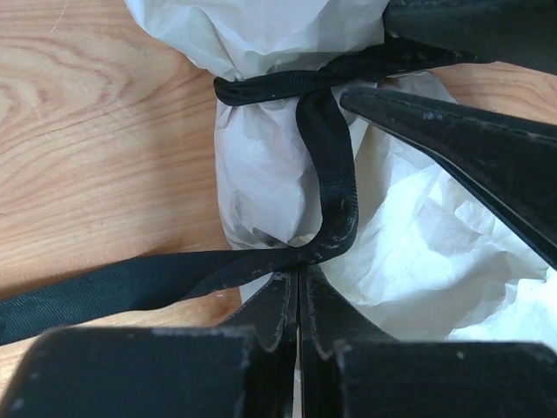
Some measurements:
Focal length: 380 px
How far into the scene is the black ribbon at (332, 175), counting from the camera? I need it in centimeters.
roughly 10.2cm

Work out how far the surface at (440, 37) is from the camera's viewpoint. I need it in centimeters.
roughly 9.2cm

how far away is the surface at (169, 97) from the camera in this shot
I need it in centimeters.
roughly 13.3cm

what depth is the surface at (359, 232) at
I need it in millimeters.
roughly 130mm

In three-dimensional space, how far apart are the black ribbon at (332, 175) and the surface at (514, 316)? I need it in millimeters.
roughly 103mm

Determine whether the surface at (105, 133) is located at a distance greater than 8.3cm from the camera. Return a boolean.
true

